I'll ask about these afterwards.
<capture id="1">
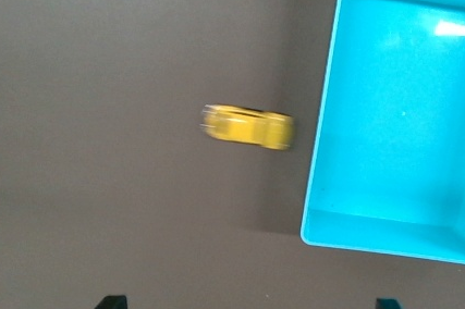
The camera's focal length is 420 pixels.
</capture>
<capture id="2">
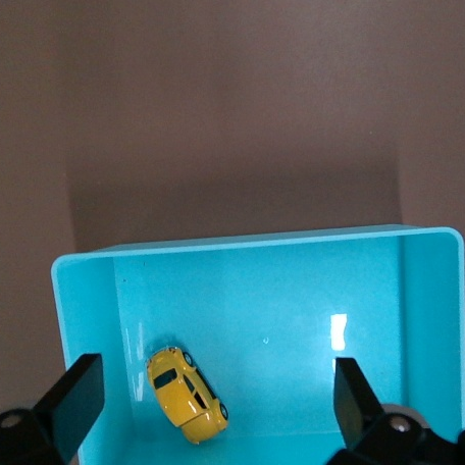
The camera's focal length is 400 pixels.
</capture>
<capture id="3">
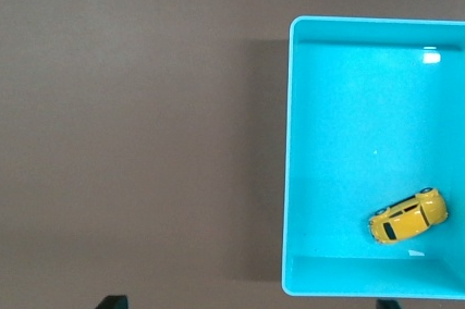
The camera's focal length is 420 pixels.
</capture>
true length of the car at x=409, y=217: 10 centimetres
